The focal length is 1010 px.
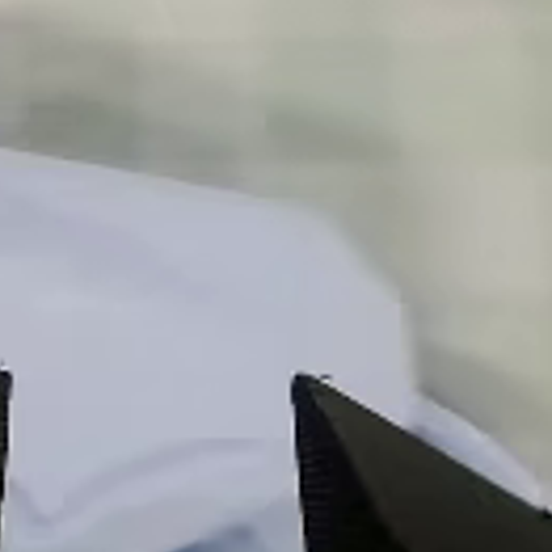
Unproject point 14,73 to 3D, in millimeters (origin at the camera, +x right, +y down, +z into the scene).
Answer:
(-83, -65, 315)

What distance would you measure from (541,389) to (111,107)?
15.6 centimetres

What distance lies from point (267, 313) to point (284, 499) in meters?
0.055

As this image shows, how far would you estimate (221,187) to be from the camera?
12.35 inches

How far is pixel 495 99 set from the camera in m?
0.313

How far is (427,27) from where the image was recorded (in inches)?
12.33

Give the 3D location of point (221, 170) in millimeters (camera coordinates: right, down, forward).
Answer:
(-17, -33, 314)

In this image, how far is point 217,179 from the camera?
1.029 feet

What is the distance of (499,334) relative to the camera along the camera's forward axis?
31.1cm

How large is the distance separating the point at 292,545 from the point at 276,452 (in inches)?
1.07

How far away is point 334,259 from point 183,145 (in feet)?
0.193

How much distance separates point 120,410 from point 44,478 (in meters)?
0.031

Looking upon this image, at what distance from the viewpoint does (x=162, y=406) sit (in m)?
0.305

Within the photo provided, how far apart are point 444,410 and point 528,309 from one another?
0.039m

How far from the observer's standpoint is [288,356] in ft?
1.009

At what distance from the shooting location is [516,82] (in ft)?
1.028

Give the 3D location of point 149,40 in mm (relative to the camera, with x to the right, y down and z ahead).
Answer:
(-40, -75, 316)

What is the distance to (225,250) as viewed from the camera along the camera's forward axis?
31.0cm
